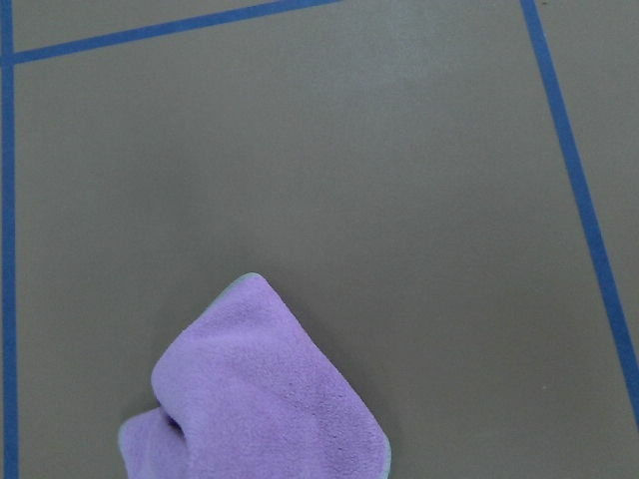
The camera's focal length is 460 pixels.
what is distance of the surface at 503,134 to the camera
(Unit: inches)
around 12.6 inches
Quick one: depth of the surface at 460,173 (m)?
around 0.317 meters
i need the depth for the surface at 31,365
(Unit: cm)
around 31.8 centimeters
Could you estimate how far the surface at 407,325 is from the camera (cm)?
around 30.4 centimeters
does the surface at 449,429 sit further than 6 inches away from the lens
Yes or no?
yes
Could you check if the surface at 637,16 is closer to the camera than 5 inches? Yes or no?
no
